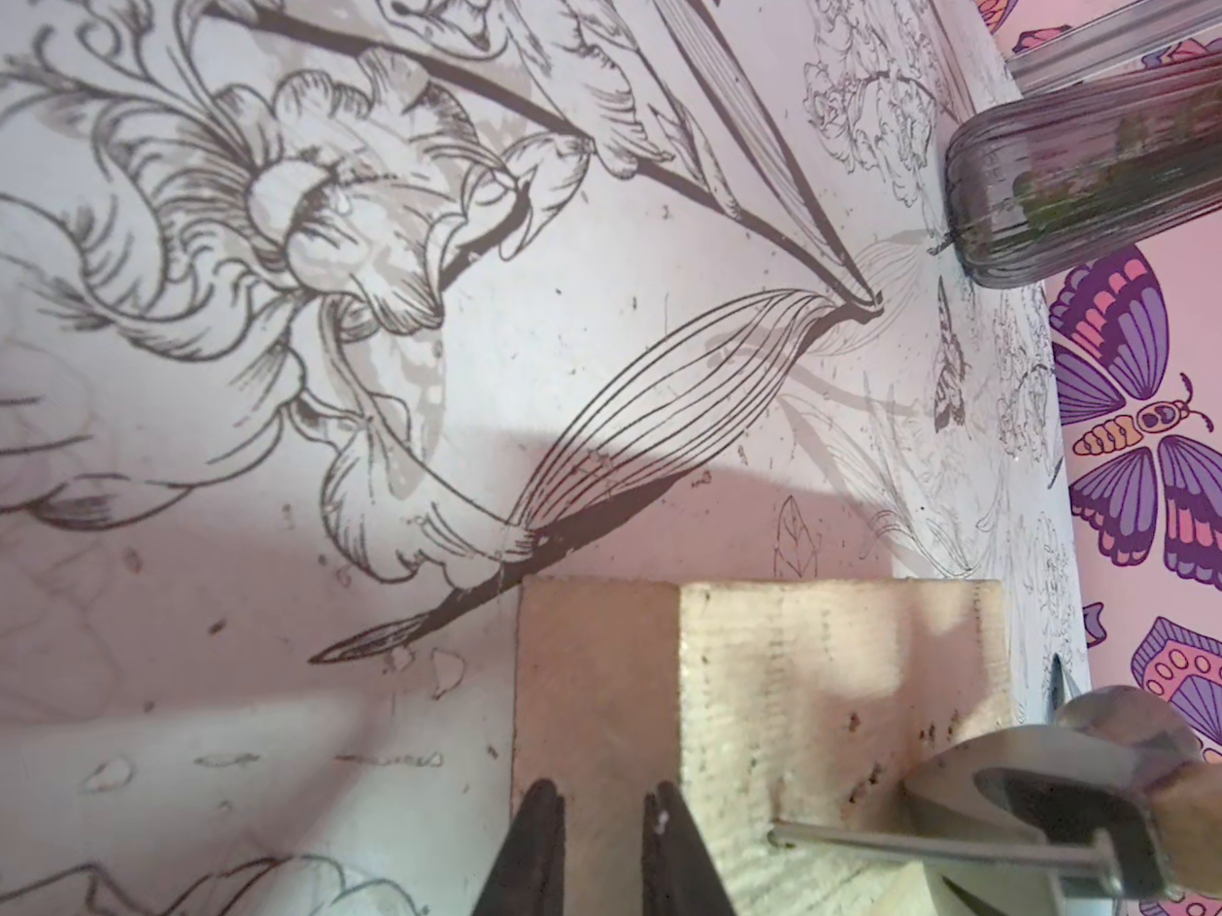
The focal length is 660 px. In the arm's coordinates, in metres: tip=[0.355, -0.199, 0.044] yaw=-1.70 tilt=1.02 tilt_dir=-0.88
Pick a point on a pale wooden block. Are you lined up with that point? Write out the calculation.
Pale wooden block: pixel (801, 676)
Spot straight below the gripper: (472, 776)
Offset right in the image ≈ 0.048 m
Offset up in the image ≈ 0.015 m
Image right, in the arm's axes = (cos(yaw), sin(yaw)) = (cos(-1.70), sin(-1.70)) = (-0.129, -0.992)
Image up, in the arm's axes = (-sin(yaw), cos(yaw)) = (0.992, -0.129)
Move = offset right · image right + offset up · image up = 0.048 · (-0.129, -0.992) + 0.015 · (0.992, -0.129) = (0.009, -0.050) m
New position = tip + move = (0.355, -0.199) + (0.009, -0.050) = (0.364, -0.249) m
Length of the move = √(0.009² + (-0.050)²) = 0.051 m
Lined up (within 0.02 m)? 0.051 ≥ 0.02, so no
